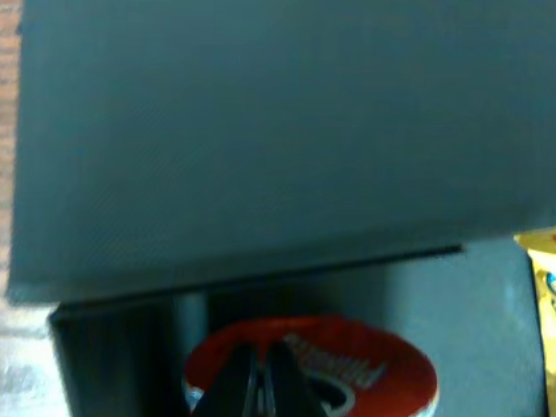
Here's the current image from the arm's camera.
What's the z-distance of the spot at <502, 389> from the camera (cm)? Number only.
17.2

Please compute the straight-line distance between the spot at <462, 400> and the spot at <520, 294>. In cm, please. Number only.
4.7

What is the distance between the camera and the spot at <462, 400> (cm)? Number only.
17.1

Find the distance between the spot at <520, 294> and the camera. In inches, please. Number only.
6.6

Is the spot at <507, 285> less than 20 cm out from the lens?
Yep.

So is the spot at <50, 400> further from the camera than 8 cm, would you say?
Yep.

